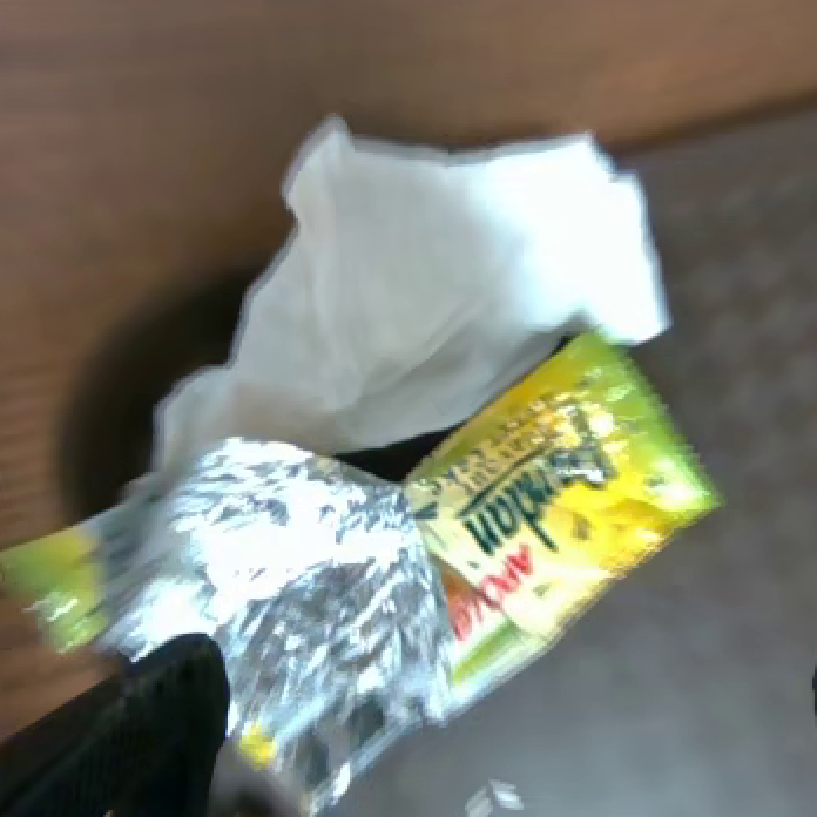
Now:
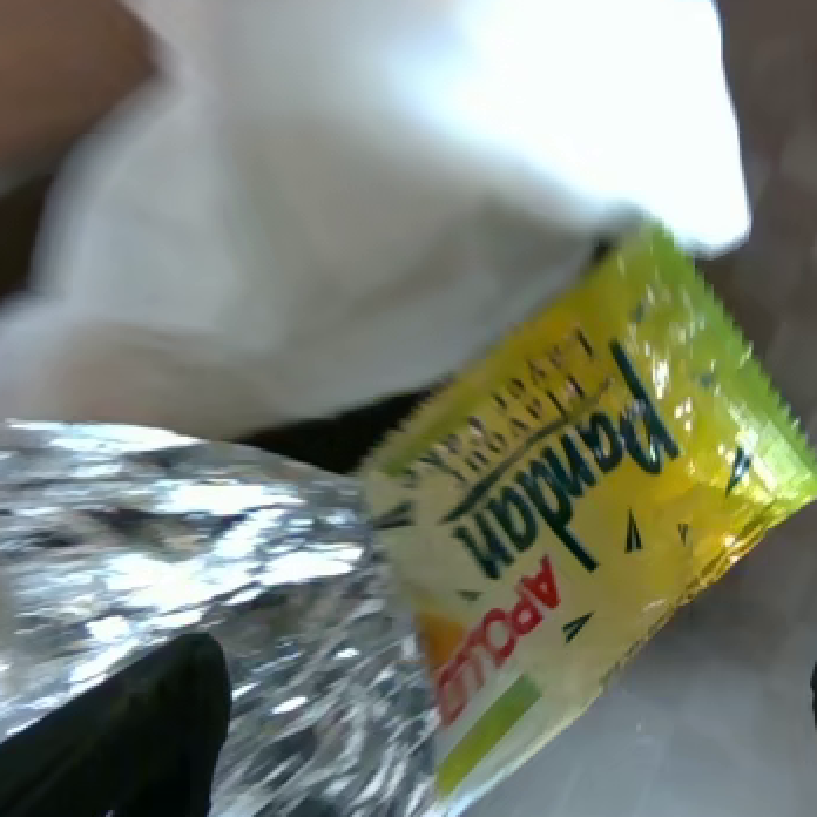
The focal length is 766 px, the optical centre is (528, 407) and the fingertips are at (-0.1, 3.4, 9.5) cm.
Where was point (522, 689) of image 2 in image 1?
[508, 629]
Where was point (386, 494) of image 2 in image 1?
[420, 497]
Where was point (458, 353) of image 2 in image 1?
[468, 407]
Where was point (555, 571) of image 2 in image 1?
[530, 552]
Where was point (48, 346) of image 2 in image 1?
[222, 398]
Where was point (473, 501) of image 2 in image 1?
[476, 504]
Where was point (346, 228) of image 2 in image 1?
[400, 323]
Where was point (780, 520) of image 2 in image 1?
[687, 524]
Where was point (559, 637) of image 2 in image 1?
[532, 595]
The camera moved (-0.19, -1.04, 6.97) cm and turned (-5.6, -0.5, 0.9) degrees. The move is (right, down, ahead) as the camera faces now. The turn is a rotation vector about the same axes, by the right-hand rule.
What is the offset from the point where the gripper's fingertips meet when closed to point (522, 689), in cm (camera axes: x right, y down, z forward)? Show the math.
Same point in image 1: (508, 629)
Lens distortion: small
Without the rotation = (508, 629) rotated by (5.6, 0.5, -0.9) degrees = (518, 550)
Shift in y = 550 − 689 = -139 px
Pixels from centre = 550 − 407 = 143 px
Depth = (focal length × move down − pixels from centre × move ahead) / shift = (766 × (-1.04) − 143 × 6.97) / (-139) = (-796.64 − 996.71) / (-139) = -1793.35 / (-139) = 12.9 cm
Right of the camera = (x − centre x) × depth / focal length = (522 − 528) × 12.9 / 766 = -0.1 cm
Down from the camera = (y − centre y) × depth / focal length = (689 − 407) × 12.9 / 766 = 4.7 cm
From the fingertips = (right, down, depth) − fingertips = (-0.1, 4.7, 12.9) − (-0.1, 3.4, 9.5) = (0.0, 1.3, 3.4) cm
If I closed now, would that point be between the fingertips? no
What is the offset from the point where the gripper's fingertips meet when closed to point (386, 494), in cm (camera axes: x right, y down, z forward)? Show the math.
Same point in image 1: (420, 497)
Lens distortion: small
Without the rotation = (420, 497) rotated by (5.6, 0.5, -0.9) degrees = (428, 423)
Shift in y = 423 − 494 = -71 px
Pixels from centre = 423 − 407 = 16 px
Depth = (focal length × move down − pixels from centre × move ahead) / shift = (766 × (-1.04) − 16 × 6.97) / (-71) = (-796.64 − 111.52) / (-71) = -908.16 / (-71) = 12.8 cm
Right of the camera = (x − centre x) × depth / focal length = (386 − 528) × 12.8 / 766 = -2.4 cm
Down from the camera = (y − centre y) × depth / focal length = (494 − 407) × 12.8 / 766 = 1.5 cm
From the fingertips = (right, down, depth) − fingertips = (-2.4, 1.5, 12.8) − (-0.1, 3.4, 9.5) = (-2.3, -1.9, 3.3) cm
If I closed now, would that point be between the fingertips? no
